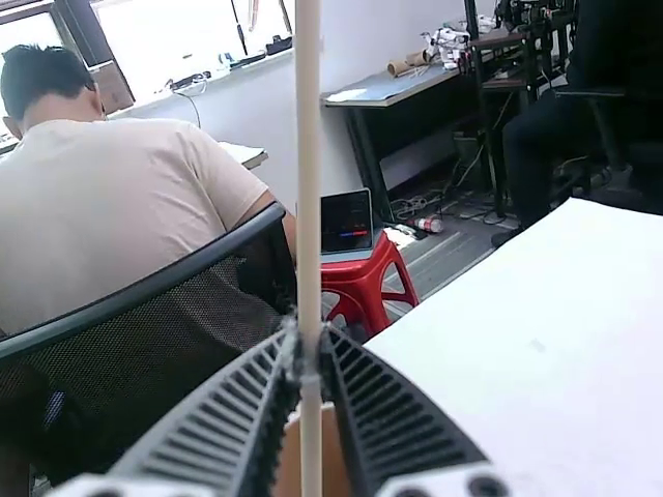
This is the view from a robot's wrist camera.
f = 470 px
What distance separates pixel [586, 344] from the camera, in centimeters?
51.5

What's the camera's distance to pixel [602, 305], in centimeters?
55.5

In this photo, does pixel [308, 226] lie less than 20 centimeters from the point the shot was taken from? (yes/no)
Yes

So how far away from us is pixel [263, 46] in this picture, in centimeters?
239.1

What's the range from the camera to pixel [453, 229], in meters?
2.332

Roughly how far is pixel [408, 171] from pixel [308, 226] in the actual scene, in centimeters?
270.9

